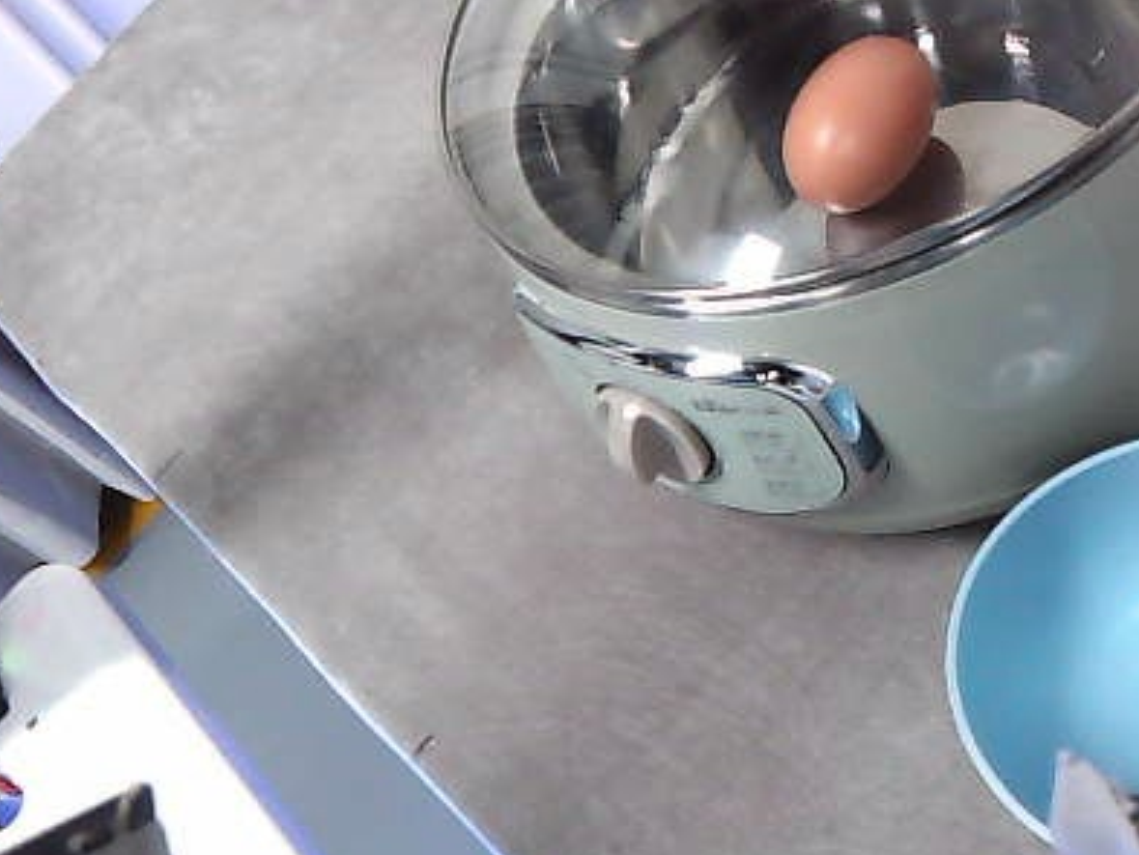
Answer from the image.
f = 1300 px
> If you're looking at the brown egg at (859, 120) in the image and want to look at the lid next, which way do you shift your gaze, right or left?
left
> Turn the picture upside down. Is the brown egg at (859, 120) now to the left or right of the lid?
left
